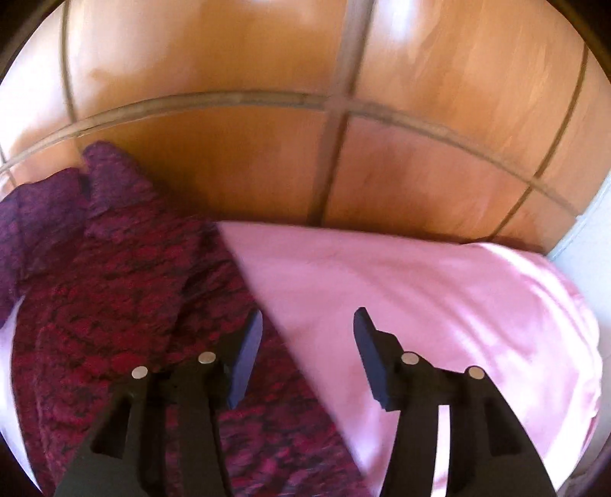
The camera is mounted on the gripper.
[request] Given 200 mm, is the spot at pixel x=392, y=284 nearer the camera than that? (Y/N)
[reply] N
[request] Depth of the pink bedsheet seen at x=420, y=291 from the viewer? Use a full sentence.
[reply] The depth of the pink bedsheet seen at x=420, y=291 is 286 mm.
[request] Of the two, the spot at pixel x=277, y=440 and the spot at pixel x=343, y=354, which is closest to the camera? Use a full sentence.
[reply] Between the spot at pixel x=277, y=440 and the spot at pixel x=343, y=354, the one closer to the camera is the spot at pixel x=277, y=440.
